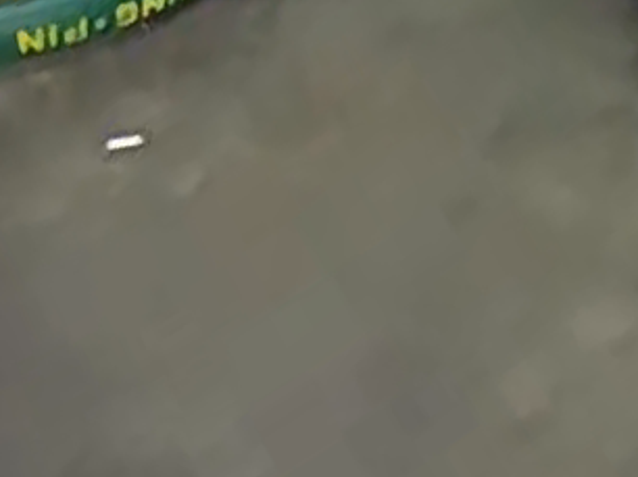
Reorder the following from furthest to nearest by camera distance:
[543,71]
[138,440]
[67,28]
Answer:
[543,71] → [67,28] → [138,440]

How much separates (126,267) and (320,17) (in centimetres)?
9.9

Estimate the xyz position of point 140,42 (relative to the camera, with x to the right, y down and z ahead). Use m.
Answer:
(-0.047, -0.051, 0.345)

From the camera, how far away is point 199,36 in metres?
0.352

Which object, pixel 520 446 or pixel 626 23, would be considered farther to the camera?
pixel 626 23

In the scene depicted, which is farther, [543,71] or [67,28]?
[543,71]

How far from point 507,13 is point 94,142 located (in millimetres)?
124

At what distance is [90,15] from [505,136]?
112 mm

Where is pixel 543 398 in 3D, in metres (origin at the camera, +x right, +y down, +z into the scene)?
(0.051, 0.037, 0.305)

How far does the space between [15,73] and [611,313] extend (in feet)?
0.524

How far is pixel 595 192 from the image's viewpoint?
1.119 ft

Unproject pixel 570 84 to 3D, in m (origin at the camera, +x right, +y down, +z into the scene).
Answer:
(0.067, -0.041, 0.361)

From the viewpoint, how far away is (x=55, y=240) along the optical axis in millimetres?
311

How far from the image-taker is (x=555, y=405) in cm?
30.4

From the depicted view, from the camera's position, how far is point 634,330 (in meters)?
0.318

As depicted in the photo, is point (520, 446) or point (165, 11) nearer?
point (520, 446)

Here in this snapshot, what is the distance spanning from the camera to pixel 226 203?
328 millimetres

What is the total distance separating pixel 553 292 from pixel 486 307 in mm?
17

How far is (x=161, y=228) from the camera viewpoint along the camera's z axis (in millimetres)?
318

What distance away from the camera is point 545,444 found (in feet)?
0.978

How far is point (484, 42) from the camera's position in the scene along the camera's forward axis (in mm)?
367

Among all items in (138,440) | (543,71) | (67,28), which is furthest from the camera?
(543,71)

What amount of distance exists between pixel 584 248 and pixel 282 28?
10.1 centimetres
